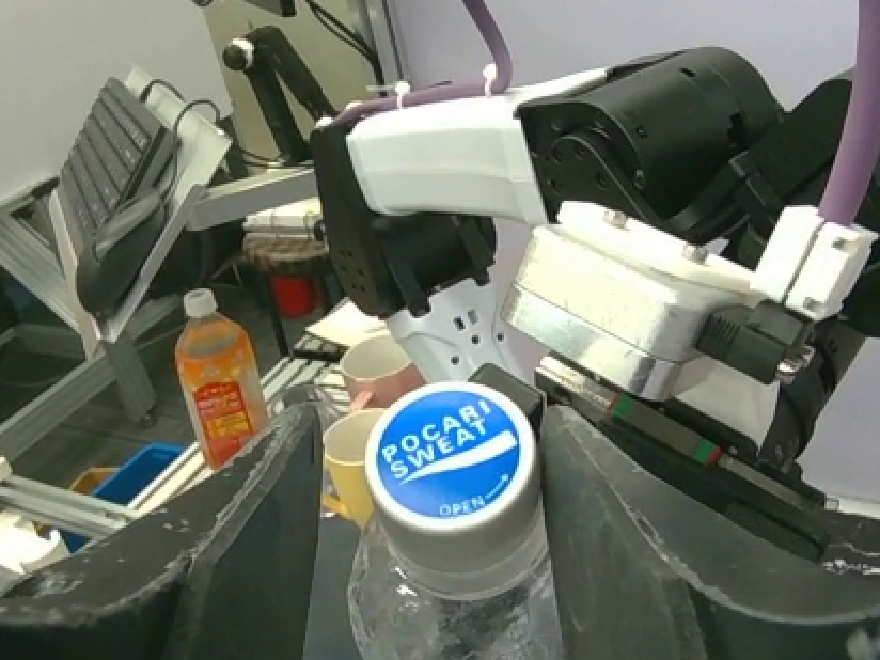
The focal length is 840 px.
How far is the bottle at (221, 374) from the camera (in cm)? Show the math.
Real span ≈ 7.5 cm
Opposite edges: (183, 387), (254, 364)
Span in pixels = √((254 - 183)² + (387 - 364)²) = 75 px
Distance = focal length · real span / span in pixels = 840 · 7.5 / 75 = 84.0 cm
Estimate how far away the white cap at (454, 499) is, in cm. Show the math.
Real span ≈ 3.6 cm
Opposite edges: (442, 382), (465, 595)
Span in pixels = √((465 - 442)² + (595 - 382)²) = 214 px
Distance = focal length · real span / span in pixels = 840 · 3.6 / 214 = 14.1 cm
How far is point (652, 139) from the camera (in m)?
0.276
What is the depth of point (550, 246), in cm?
18.0
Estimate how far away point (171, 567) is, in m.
0.077
